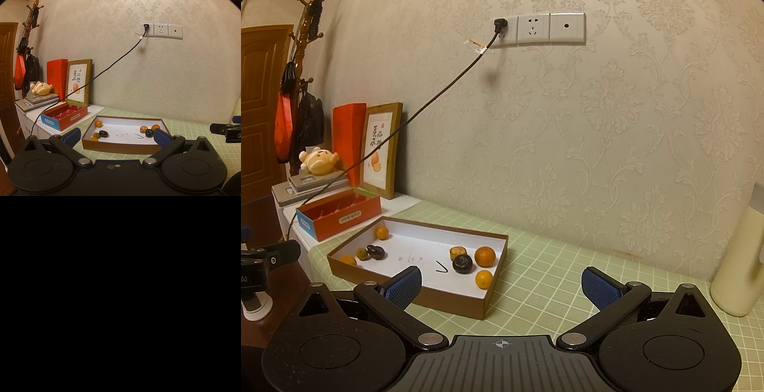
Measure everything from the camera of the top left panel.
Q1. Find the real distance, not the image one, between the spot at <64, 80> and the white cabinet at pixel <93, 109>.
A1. approx. 38.0 centimetres

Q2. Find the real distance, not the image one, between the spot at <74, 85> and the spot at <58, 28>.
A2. approx. 71.0 centimetres

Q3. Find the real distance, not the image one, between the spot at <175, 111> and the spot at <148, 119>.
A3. approx. 22.5 centimetres

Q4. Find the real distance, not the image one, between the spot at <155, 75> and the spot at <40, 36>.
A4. approx. 150.6 centimetres

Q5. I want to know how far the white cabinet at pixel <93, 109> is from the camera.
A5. approx. 76.7 centimetres

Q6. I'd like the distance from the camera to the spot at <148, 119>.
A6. approx. 54.4 centimetres

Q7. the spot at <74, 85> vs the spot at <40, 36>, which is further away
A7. the spot at <40, 36>

